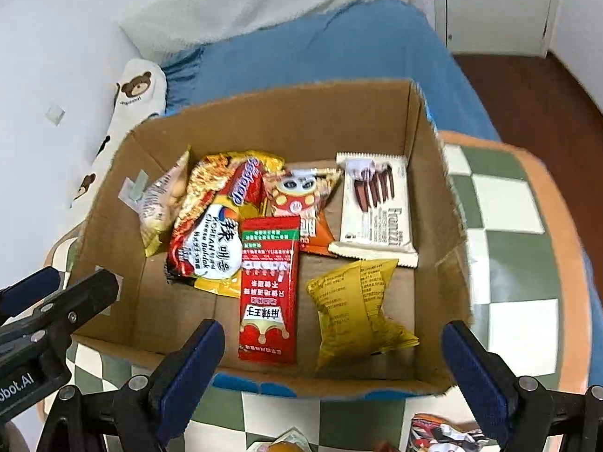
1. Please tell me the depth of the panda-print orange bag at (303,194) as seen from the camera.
Its depth is about 28.1 centimetres.
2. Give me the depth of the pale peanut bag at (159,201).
Maybe 30.0 centimetres.
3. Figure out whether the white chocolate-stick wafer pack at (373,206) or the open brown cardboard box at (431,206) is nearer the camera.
It's the open brown cardboard box.
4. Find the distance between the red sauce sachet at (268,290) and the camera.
The depth is 26.2 centimetres.
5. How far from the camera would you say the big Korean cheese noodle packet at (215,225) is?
That's 28.3 centimetres.
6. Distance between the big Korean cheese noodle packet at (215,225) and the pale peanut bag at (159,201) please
Straight line: 9.2 centimetres.
